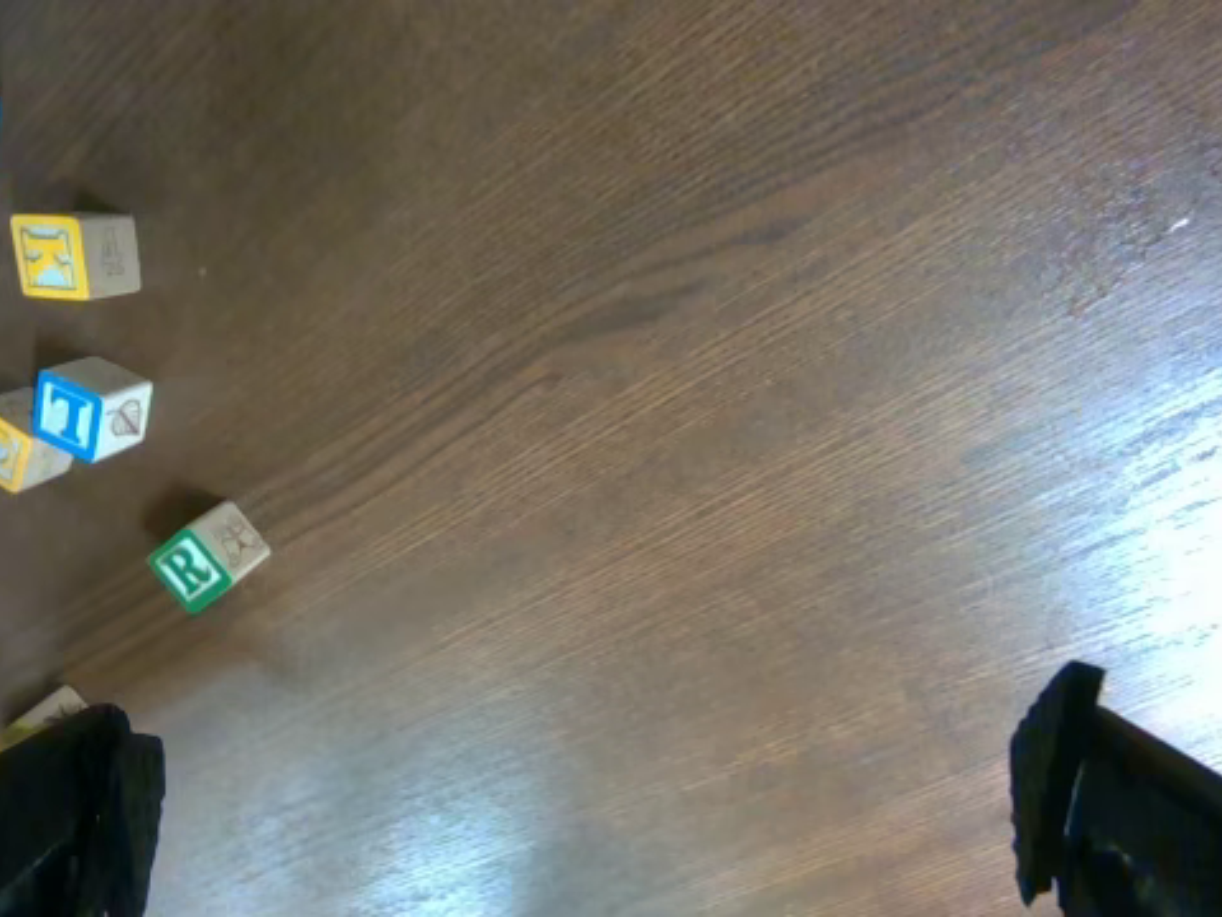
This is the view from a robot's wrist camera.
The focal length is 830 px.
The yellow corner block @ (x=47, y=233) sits thirty-one centimetres from the camera.
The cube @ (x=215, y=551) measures four centimetres across.
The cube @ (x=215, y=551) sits thirty-four centimetres from the camera.
